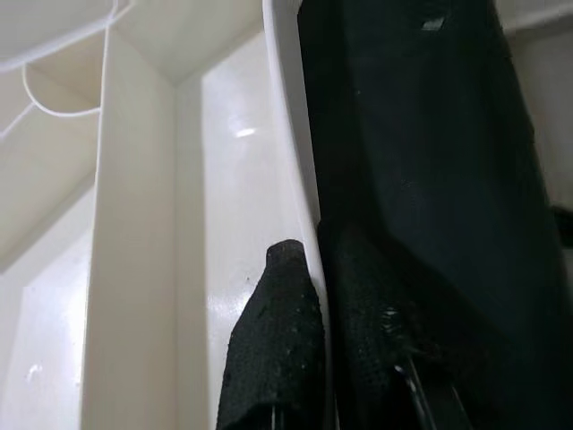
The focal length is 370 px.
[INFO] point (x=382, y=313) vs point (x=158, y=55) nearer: point (x=382, y=313)
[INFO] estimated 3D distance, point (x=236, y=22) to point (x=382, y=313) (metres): 0.15
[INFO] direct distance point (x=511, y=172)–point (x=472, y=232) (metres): 0.02
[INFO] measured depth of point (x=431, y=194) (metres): 0.10
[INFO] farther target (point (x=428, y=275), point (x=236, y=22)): point (x=236, y=22)
